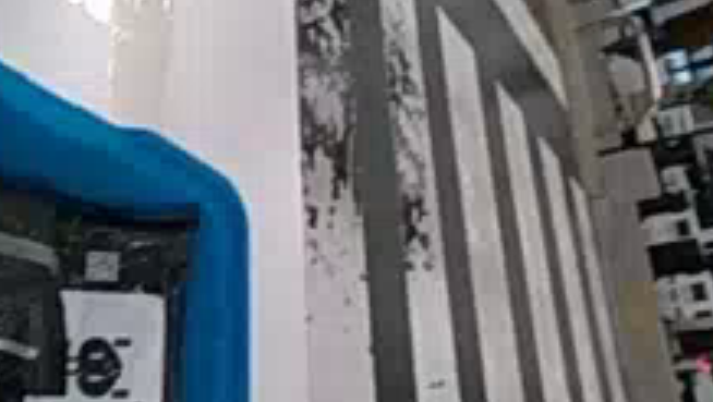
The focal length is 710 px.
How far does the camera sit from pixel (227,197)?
Maybe 33.5 centimeters.
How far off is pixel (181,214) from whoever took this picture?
Roughly 33.3 centimeters.
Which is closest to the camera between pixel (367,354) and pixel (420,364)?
The closer one is pixel (367,354).
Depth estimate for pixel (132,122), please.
I'd estimate 40.9 centimeters.
